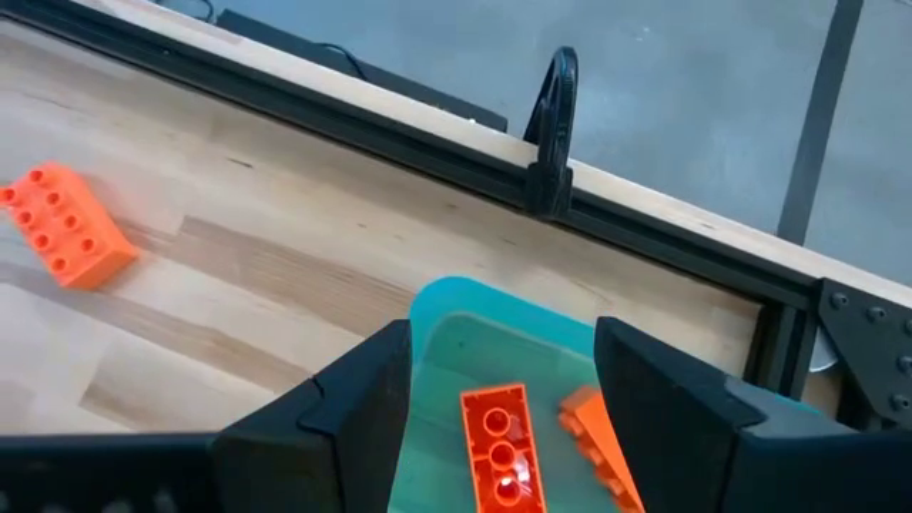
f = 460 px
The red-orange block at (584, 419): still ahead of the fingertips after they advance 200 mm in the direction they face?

no

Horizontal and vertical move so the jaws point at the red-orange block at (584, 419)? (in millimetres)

right by 46 mm, down by 92 mm

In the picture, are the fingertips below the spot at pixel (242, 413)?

no

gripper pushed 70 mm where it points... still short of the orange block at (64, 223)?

yes

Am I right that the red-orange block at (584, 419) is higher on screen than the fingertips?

no

